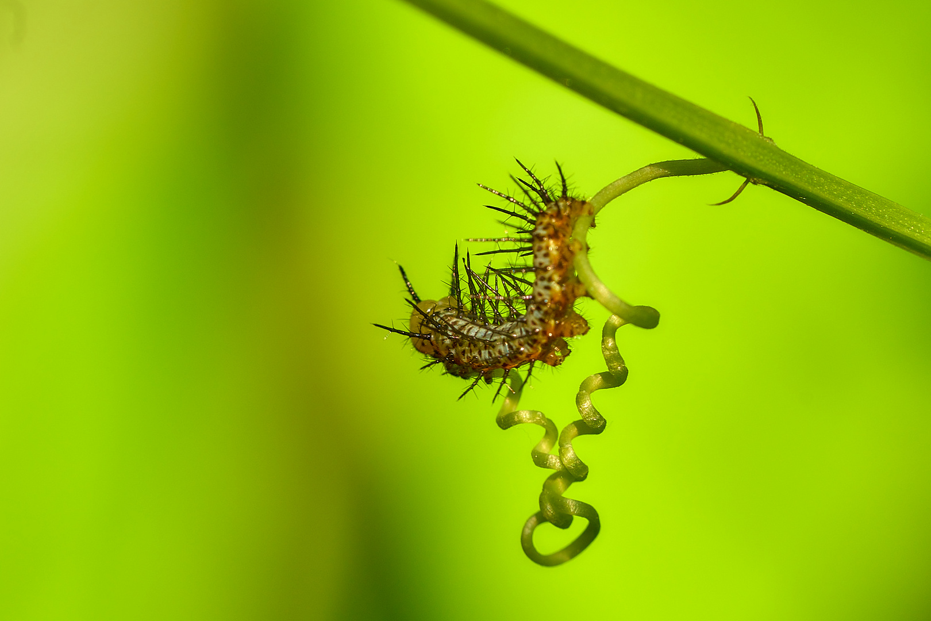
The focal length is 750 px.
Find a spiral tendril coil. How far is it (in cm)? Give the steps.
Position in the image: (565, 451)
Edges: (543, 564), (614, 315)
Span in pixels = √((614 - 543)² + (564 - 315)²) = 259 px
Actual span ≈ 2.1 cm
Depth = focal length × actual span / span in pixels = 750 × 2.1 / 259 = 6.1 cm
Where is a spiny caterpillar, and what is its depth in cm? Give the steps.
Position in the image: (507, 296)
Edges: (449, 372), (579, 199)
Span in pixels = √((579 - 449)² + (372 - 199)²) = 216 px
Actual span ≈ 1.8 cm
Depth = focal length × actual span / span in pixels = 750 × 1.8 / 216 = 6.2 cm
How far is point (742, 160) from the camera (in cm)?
4.8
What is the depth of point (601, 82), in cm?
4.5
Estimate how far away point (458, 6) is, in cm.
4.3
